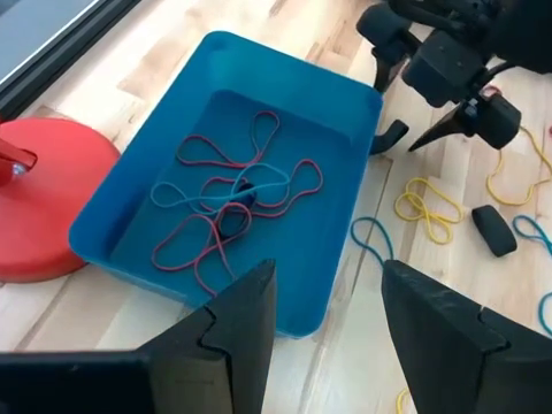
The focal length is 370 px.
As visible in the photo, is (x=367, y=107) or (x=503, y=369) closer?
(x=503, y=369)

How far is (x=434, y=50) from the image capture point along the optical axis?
29.7 cm

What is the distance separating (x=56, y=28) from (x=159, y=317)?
0.348 meters

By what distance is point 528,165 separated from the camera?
444 millimetres

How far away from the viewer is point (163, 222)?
1.133ft

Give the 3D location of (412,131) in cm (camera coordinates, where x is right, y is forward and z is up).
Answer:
(16.5, 44.3, 9.1)

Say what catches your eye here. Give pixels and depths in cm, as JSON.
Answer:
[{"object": "bin", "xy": [175, 173], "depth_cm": 37.1}]

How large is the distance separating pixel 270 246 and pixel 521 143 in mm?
360

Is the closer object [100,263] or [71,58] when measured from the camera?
[100,263]

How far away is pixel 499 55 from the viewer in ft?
0.884

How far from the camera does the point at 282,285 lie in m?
0.332

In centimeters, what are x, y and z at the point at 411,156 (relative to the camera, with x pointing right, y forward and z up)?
(15.7, 42.4, 5.8)

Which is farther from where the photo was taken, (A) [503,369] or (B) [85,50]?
(B) [85,50]

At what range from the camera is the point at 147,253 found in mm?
330

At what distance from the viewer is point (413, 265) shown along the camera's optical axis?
36.1 centimetres

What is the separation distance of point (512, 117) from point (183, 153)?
1.051 ft

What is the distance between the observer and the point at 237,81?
1.373 feet

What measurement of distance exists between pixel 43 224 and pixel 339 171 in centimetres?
27.5
